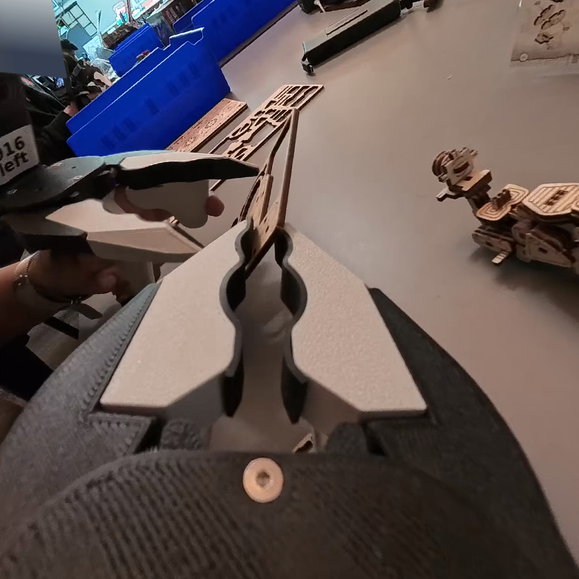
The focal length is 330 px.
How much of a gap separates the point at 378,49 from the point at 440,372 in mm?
442

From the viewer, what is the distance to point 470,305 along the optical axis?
0.579ft

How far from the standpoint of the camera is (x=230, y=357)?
0.075 meters

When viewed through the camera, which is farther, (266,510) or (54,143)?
(54,143)

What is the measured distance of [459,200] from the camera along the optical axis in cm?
21.3

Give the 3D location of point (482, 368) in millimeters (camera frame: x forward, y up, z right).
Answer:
(160, -33, 85)

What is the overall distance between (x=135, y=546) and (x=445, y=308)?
0.559 feet

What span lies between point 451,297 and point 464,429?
0.425 feet

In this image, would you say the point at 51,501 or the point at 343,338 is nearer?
the point at 51,501

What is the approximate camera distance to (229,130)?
1.484 feet

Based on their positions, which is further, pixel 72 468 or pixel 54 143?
pixel 54 143

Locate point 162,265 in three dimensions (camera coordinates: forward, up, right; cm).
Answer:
(31.9, 2.7, -12.7)

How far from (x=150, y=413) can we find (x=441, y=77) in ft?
1.169

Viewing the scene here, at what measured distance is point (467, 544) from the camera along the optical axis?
5.0 centimetres

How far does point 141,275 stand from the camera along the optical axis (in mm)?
189

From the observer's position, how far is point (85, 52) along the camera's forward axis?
3.330 metres

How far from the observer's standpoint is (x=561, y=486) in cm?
13.2

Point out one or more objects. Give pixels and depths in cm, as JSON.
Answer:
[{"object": "black bar", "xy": [349, 35], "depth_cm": 41.3}, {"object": "part-built wooden motorbike", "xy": [575, 241], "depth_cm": 14.3}, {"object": "sheet", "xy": [289, 165], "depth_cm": 13.7}]
